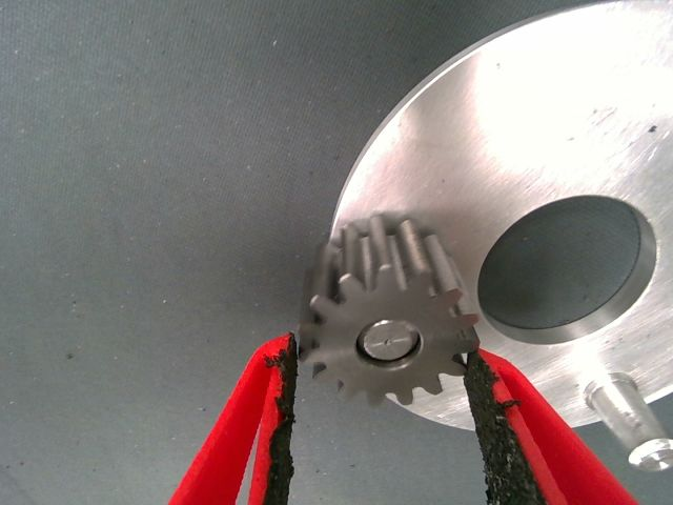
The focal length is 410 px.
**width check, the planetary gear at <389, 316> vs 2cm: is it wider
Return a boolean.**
true

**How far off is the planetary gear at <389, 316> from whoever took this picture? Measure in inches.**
about 3.4in

